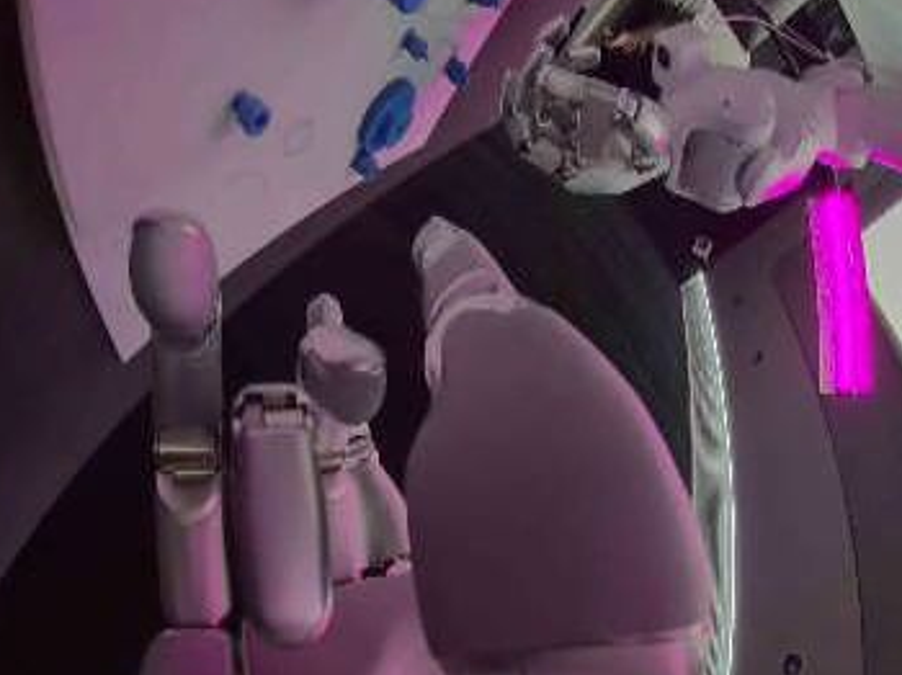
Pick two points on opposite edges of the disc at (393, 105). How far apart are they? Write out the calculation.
Physical span ≈ 5.2 cm
Edges: (373, 147), (406, 81)
Span in pixels = √((406 - 373)² + (147 - 81)²) = 74 px
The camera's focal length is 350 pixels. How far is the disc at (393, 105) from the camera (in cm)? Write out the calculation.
Distance = focal length × physical span / span in pixels = 350 × 5.2 / 74 = 24.6 cm
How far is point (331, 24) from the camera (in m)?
0.133
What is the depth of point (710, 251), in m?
2.279
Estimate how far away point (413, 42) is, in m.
0.203
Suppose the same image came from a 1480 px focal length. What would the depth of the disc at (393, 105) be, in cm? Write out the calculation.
Distance = focal length × physical span / span in pixels = 1480 × 5.2 / 74 = 104.0 cm
